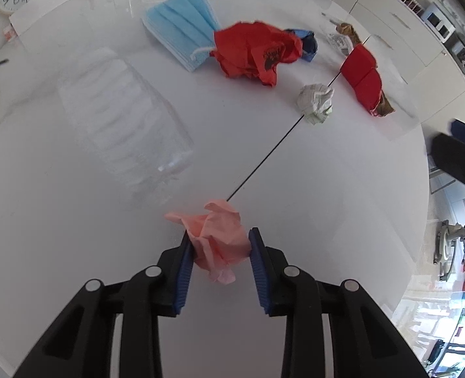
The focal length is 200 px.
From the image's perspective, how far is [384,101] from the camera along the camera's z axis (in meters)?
0.177

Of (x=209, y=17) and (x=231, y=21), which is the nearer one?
(x=209, y=17)

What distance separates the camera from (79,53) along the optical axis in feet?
0.521

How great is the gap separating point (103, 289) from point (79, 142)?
0.136 m

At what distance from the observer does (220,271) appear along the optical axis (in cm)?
10.8

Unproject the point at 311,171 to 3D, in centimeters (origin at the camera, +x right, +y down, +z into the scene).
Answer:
(6.9, -1.6, 16.5)

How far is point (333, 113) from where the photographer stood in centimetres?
18.8

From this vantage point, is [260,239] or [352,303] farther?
[260,239]

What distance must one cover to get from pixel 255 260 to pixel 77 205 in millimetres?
137

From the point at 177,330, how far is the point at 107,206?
105 mm

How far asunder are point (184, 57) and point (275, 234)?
0.185 metres

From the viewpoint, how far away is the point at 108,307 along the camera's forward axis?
0.059 meters

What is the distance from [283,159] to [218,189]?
0.060 metres

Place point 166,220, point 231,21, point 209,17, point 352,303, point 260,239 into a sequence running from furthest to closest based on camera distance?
1. point 231,21
2. point 209,17
3. point 166,220
4. point 260,239
5. point 352,303

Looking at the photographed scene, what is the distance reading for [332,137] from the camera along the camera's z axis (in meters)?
0.179

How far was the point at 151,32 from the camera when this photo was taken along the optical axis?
16.7 cm

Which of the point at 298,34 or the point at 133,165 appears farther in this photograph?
the point at 298,34

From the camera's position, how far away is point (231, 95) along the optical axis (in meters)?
0.170

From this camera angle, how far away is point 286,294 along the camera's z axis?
0.071m

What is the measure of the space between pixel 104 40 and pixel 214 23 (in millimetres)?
150

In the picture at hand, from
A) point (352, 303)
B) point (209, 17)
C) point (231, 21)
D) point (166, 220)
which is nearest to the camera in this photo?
point (352, 303)

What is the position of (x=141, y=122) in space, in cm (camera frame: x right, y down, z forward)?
(-7.1, -5.3, 14.1)

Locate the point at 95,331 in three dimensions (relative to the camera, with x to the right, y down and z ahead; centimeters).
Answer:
(-4.6, 4.9, 4.3)
